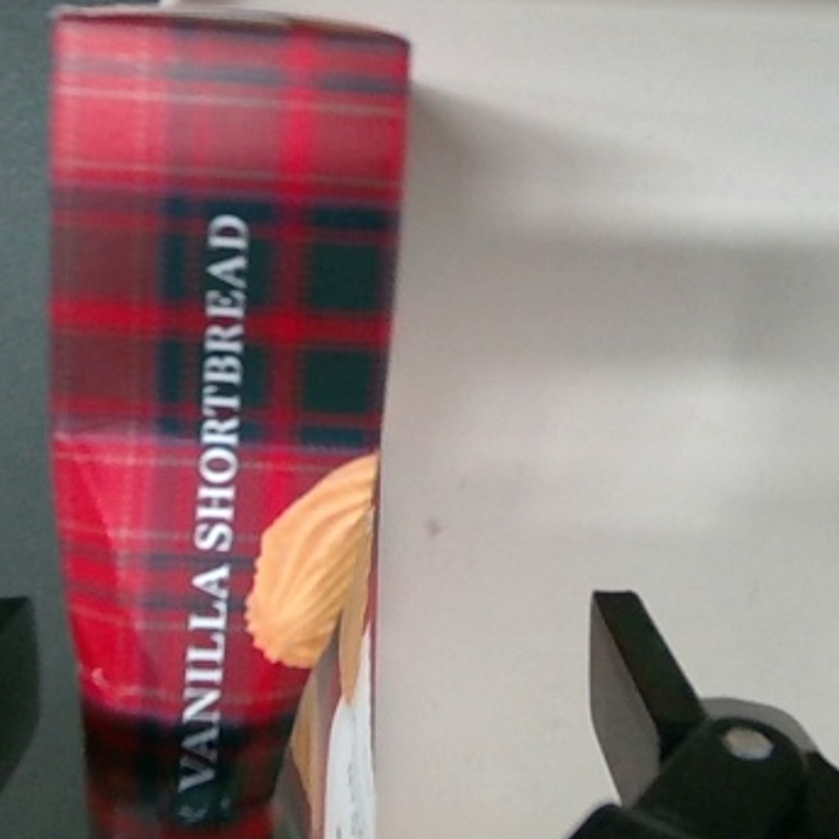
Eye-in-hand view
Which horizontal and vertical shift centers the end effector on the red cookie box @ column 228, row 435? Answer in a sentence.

Slide 5 mm to the left and 46 mm up.

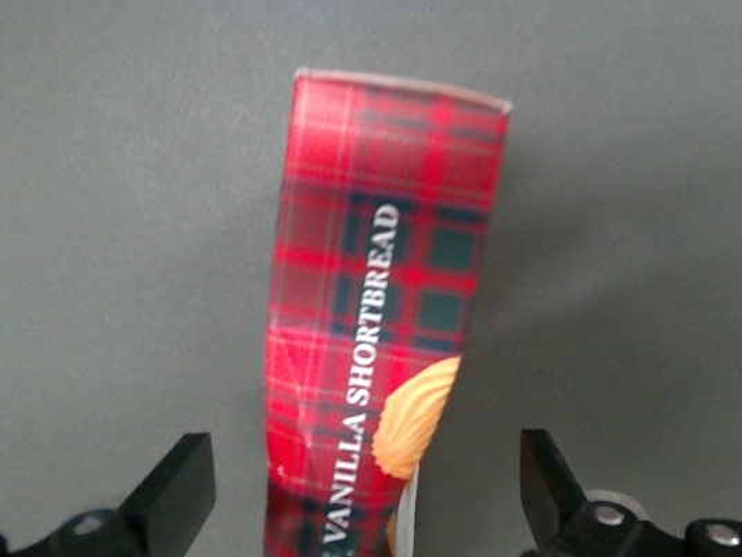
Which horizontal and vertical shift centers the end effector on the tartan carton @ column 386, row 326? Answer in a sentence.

Slide 9 mm to the right and 50 mm up.

